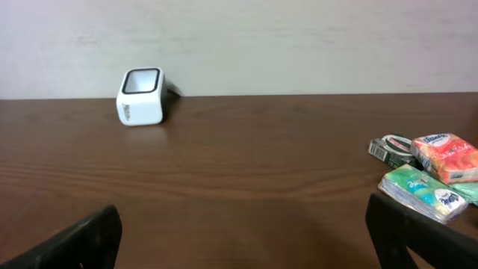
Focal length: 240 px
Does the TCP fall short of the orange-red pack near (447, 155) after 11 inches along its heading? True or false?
False
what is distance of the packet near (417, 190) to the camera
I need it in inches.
11.0
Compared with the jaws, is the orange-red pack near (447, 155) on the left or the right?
right
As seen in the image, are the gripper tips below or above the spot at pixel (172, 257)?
Above
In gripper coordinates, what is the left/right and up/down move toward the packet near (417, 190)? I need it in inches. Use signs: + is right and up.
[+8.2, -4.2]
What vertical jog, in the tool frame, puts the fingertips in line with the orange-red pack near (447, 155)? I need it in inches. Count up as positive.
-3.1
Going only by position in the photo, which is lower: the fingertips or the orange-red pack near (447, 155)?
The fingertips
